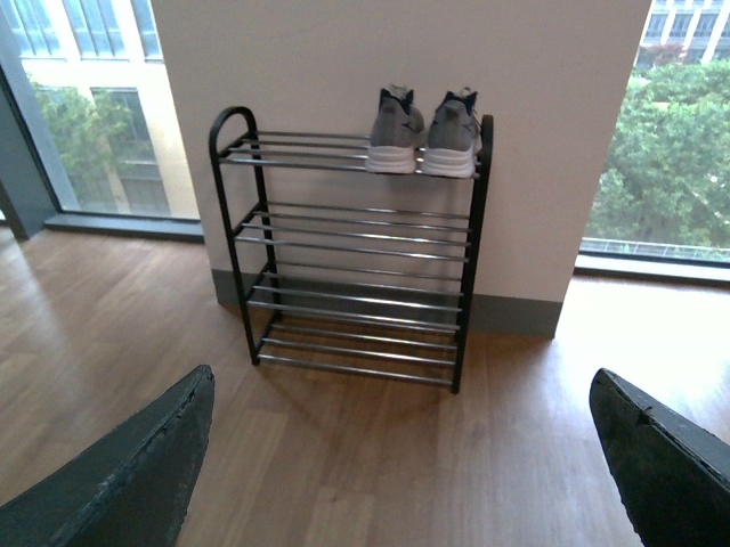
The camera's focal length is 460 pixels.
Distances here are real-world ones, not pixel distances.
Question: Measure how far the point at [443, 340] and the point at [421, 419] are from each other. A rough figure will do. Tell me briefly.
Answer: Looks like 0.26 metres.

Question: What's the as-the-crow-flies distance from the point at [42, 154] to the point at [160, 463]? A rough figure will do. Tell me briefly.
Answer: I get 2.04 metres.

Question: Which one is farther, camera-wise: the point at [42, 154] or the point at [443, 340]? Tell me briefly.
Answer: My answer is the point at [42, 154].

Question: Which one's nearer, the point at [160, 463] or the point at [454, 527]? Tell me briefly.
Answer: the point at [160, 463]

